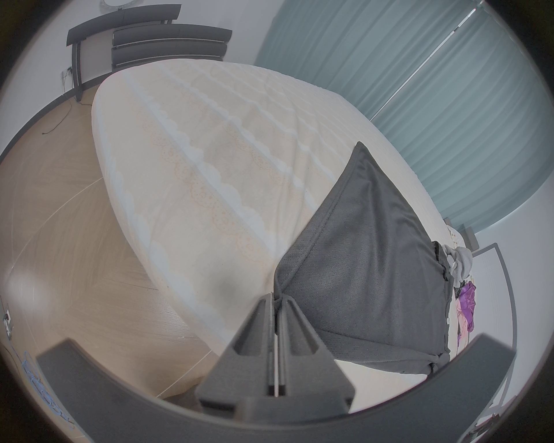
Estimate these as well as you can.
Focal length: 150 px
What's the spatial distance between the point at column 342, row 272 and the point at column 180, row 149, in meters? 0.203 meters.
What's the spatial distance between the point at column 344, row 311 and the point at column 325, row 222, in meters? 0.093 meters.
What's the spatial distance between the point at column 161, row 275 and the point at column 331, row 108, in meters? 0.666 meters.
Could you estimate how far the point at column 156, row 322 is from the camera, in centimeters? 32.6 centimeters.
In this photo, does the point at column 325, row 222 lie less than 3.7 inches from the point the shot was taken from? No.
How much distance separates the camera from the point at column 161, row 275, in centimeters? 9.1 centimeters.
